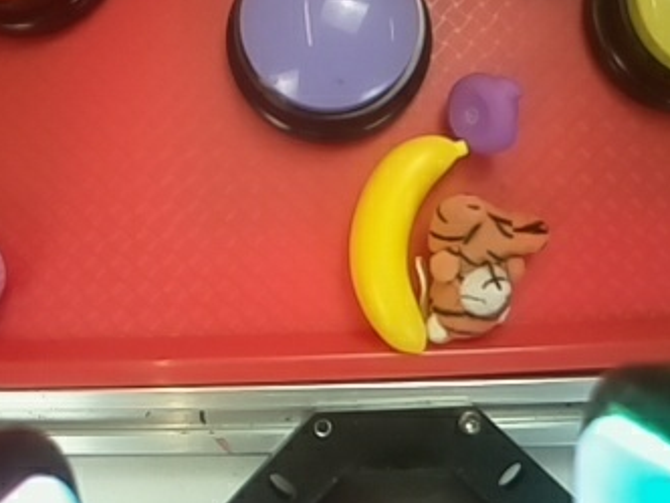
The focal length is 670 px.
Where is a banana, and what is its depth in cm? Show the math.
Location: (392, 241)
Opposite edges: (379, 335), (420, 135)
Apparent size = √((420 - 379)² + (335 - 135)²) = 204 px
Real size ≈ 8.4 cm
Distance from the camera = focal length · real size / apparent size = 670 · 8.4 / 204 = 27.6 cm
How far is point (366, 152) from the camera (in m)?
0.29
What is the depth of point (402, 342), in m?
0.27
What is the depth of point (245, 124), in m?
0.29
